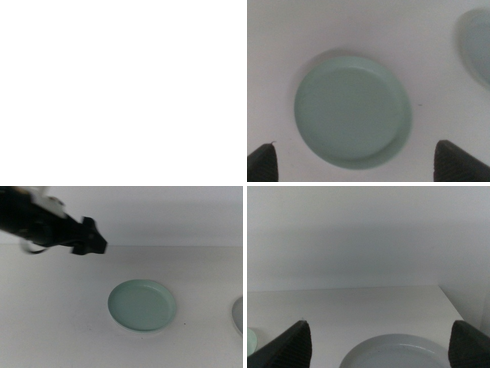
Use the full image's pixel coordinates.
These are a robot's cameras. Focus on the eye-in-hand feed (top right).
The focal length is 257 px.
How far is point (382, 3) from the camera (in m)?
0.52
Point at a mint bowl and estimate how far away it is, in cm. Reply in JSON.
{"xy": [353, 111], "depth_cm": 41.1}
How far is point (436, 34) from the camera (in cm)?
51.3
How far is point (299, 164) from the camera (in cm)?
37.3
